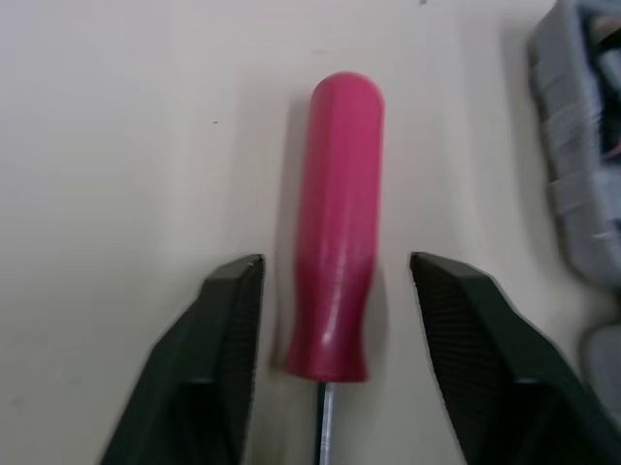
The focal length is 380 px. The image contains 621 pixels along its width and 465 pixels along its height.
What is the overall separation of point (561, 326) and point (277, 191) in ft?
0.315

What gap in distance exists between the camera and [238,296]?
0.237ft

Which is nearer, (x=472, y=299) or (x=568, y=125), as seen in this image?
(x=472, y=299)

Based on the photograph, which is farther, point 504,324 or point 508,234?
point 508,234

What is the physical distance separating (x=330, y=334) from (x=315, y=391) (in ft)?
0.065

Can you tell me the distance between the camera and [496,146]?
0.435 ft

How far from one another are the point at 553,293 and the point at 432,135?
0.209 ft

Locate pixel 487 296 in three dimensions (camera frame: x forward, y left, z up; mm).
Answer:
(71, -33, -12)

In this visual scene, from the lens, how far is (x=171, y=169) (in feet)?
0.358

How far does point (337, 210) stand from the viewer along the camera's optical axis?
0.318 feet

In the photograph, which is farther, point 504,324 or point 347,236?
point 347,236

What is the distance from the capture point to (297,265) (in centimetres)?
9.9

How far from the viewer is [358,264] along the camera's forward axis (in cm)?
9.6

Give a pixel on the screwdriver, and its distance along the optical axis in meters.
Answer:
(334,282), 0.093 meters

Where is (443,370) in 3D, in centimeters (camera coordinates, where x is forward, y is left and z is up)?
(8.0, -2.8, -3.0)

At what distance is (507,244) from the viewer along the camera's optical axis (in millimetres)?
122

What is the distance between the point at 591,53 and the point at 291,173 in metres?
0.107

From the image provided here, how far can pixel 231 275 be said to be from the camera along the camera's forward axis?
0.078 meters
